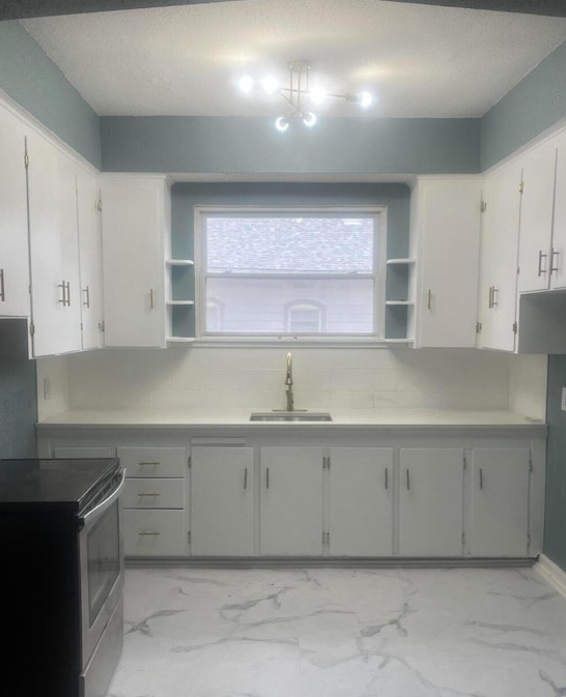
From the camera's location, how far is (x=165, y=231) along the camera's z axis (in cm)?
301

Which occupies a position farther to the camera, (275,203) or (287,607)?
(275,203)

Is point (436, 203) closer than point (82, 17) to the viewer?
No

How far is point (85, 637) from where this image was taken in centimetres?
162

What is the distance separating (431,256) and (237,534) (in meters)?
2.07

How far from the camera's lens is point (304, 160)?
295 centimetres

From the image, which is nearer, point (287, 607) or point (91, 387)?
point (287, 607)

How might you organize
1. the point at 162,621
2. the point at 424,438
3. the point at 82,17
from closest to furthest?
the point at 82,17 < the point at 162,621 < the point at 424,438

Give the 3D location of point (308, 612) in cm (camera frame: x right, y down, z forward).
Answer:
(13, 133, 242)

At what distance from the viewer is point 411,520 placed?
2.83 m

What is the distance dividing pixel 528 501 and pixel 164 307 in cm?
249

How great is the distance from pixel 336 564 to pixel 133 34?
9.68 feet

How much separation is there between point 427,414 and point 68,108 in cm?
274

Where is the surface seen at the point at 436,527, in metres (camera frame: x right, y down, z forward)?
(0.91, 1.06, 2.83)

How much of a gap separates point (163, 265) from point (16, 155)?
3.79ft

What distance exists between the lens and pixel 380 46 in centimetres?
215

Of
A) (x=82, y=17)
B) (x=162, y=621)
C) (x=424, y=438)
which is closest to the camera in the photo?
(x=82, y=17)

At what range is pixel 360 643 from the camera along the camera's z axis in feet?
7.20

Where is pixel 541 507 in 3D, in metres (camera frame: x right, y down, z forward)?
(1.53, 0.94, 2.82)

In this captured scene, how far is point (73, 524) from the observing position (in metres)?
1.56

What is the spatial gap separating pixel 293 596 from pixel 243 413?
110cm

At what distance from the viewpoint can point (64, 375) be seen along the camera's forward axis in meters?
3.24

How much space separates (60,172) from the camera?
239cm
